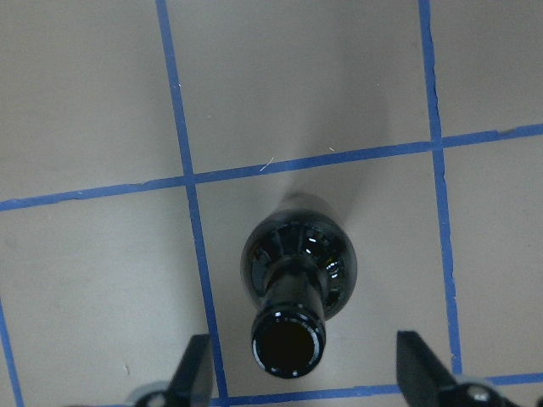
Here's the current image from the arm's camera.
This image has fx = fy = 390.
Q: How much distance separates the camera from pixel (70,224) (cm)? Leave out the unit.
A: 41.2
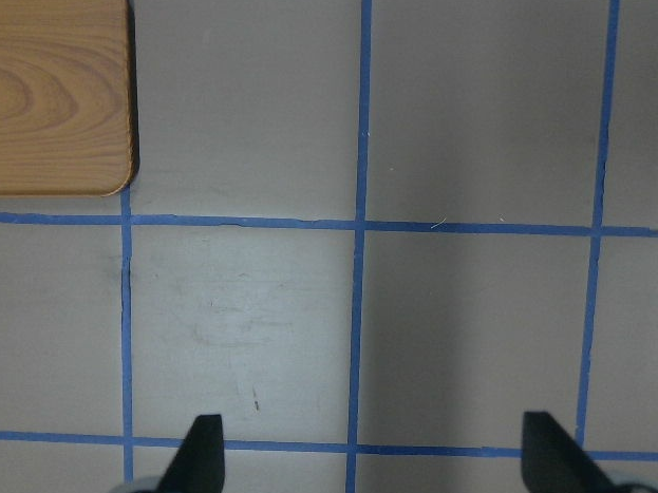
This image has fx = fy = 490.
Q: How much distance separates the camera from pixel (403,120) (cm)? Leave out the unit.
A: 48.8
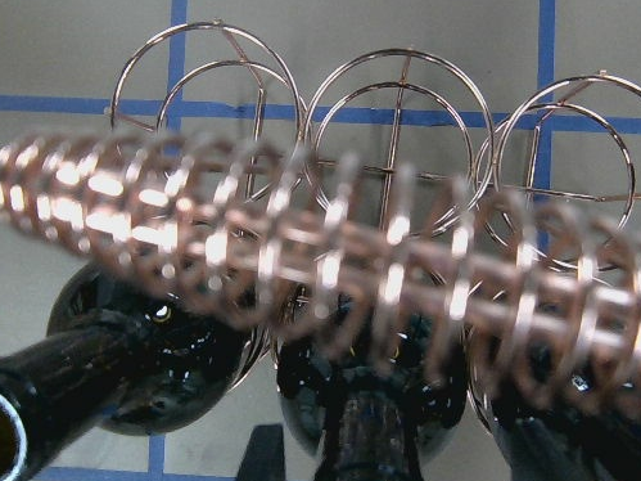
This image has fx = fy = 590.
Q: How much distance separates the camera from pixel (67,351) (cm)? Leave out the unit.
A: 15.5
